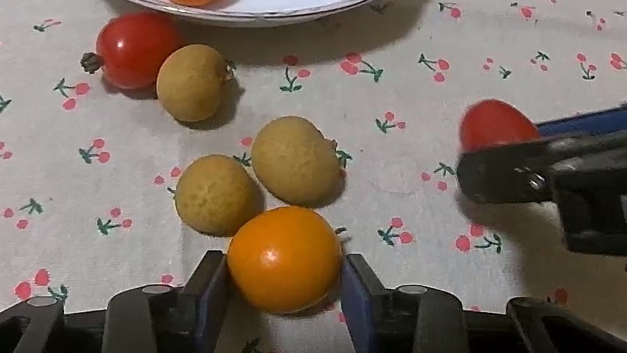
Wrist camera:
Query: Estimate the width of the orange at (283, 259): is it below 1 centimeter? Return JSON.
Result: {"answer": false}
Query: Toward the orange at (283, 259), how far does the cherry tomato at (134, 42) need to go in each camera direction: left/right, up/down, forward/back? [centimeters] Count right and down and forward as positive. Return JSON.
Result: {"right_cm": 5.7, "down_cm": 7.1, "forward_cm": -4.7}
